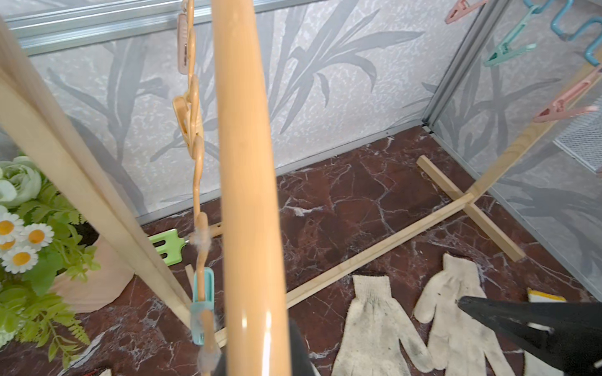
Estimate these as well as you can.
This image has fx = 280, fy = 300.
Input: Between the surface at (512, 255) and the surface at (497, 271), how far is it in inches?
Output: 2 in
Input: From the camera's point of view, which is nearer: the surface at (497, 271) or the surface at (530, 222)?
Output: the surface at (497, 271)
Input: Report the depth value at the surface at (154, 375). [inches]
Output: 17 in
